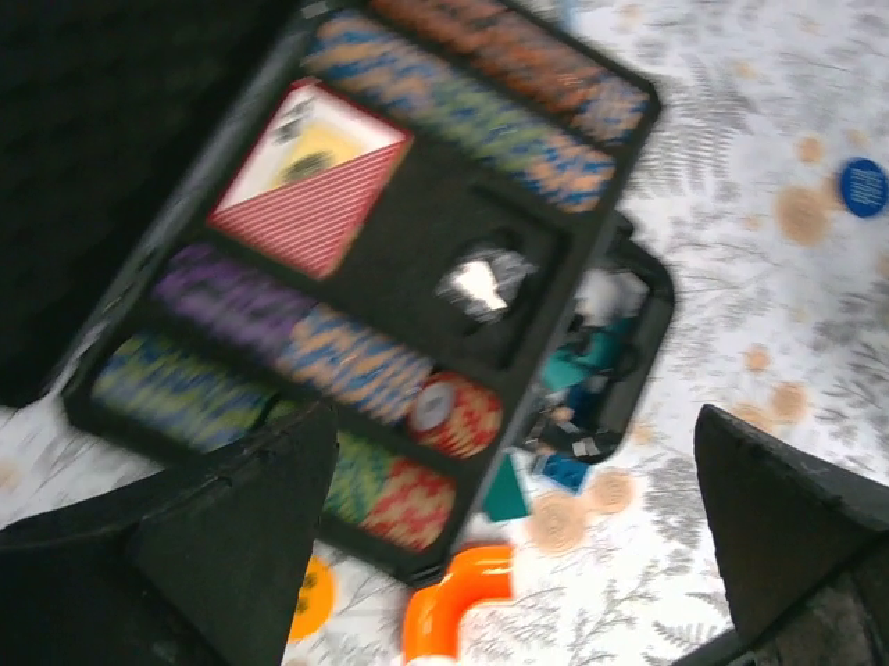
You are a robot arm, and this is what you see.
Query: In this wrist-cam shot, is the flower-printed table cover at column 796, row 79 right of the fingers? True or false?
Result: True
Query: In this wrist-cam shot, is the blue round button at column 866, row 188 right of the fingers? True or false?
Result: True
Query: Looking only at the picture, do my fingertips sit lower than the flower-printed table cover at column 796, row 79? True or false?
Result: True
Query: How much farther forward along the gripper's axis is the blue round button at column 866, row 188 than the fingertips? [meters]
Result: Roughly 0.308 meters
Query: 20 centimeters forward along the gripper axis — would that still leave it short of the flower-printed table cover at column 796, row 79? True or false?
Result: True
